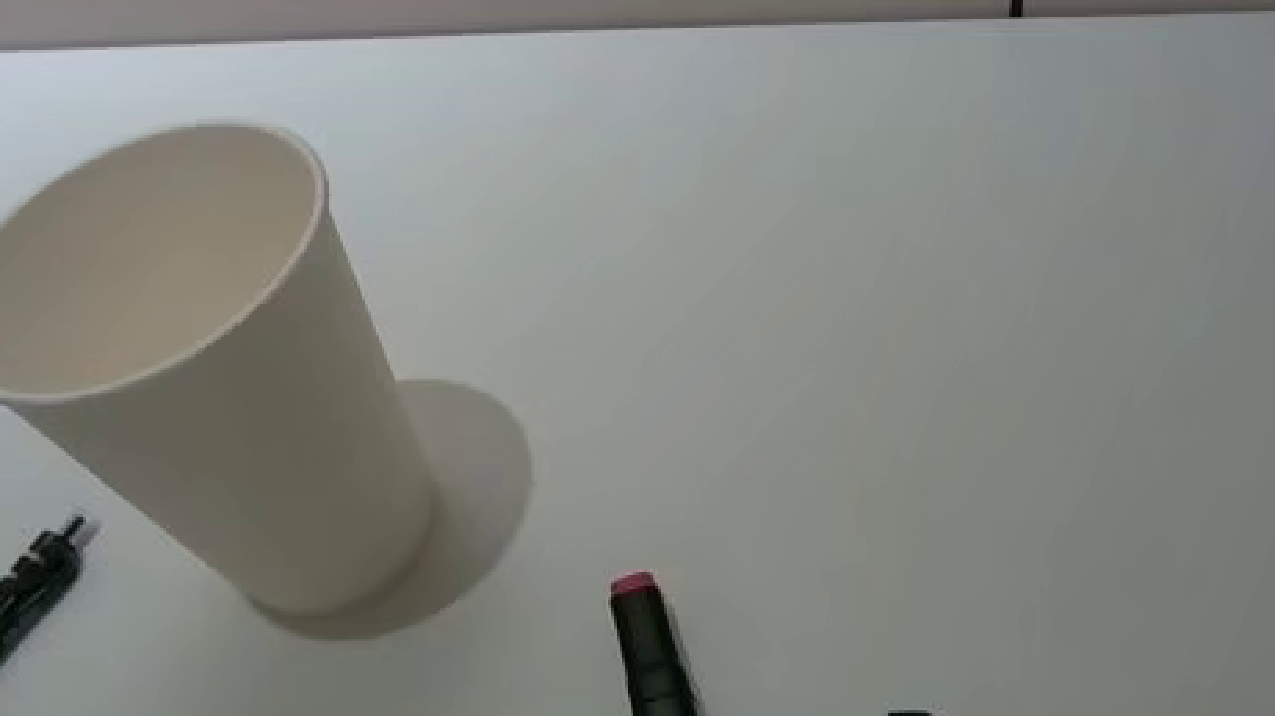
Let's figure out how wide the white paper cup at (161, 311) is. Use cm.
roughly 7.8 cm
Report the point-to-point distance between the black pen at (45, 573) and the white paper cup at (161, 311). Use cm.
roughly 10.1 cm
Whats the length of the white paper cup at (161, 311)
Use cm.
roughly 12.2 cm
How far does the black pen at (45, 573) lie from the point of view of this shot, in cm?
roughly 32.4 cm
